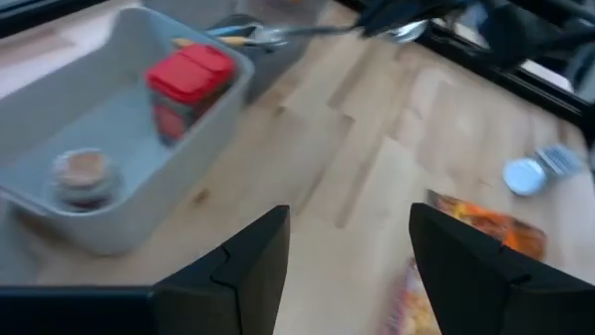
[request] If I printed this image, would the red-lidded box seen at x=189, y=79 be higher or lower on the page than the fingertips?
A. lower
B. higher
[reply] B.
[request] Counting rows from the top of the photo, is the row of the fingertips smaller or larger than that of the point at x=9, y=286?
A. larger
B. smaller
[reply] B.
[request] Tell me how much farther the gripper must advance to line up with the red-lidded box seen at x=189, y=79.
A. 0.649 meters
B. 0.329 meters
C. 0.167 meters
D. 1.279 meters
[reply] C.
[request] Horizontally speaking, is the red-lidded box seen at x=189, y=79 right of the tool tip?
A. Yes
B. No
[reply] B.
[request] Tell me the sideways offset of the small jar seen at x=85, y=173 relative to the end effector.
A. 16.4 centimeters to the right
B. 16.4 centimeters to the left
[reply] B.
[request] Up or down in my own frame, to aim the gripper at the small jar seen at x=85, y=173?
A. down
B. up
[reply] A.
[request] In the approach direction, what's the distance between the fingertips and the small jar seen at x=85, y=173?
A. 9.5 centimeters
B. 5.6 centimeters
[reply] A.
